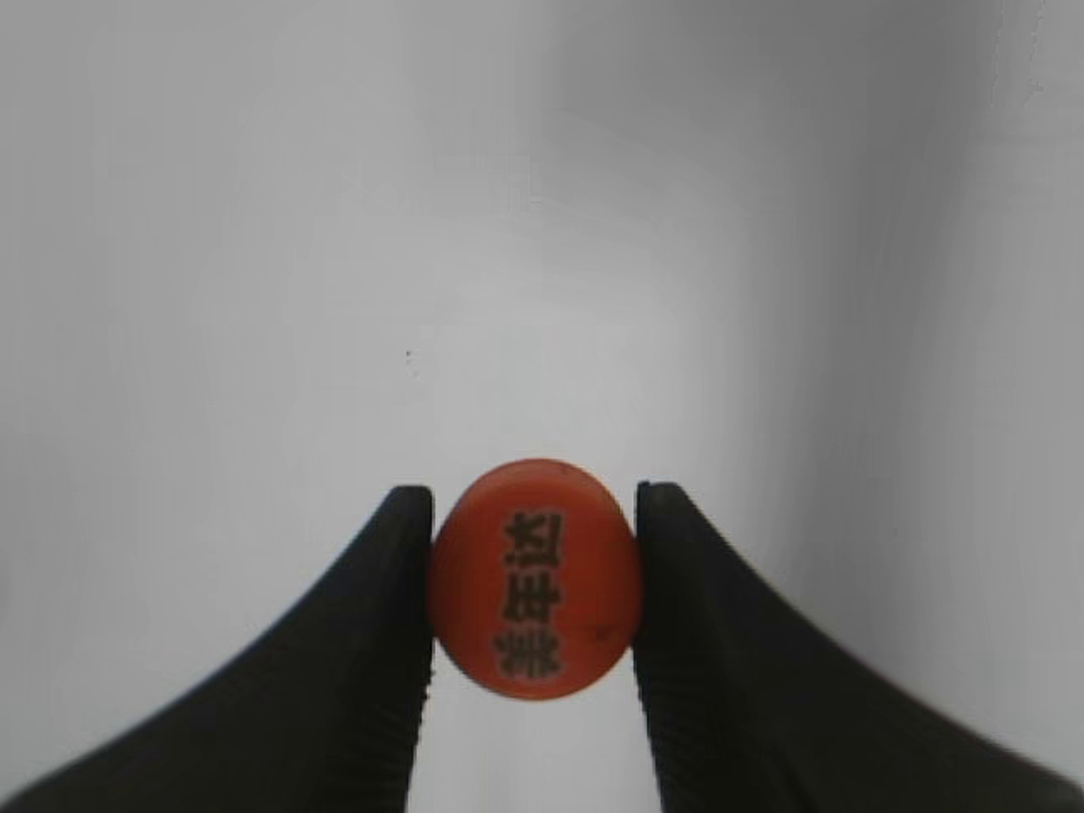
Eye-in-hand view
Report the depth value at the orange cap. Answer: about 10.0 centimeters
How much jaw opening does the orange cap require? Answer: about 2.6 centimeters
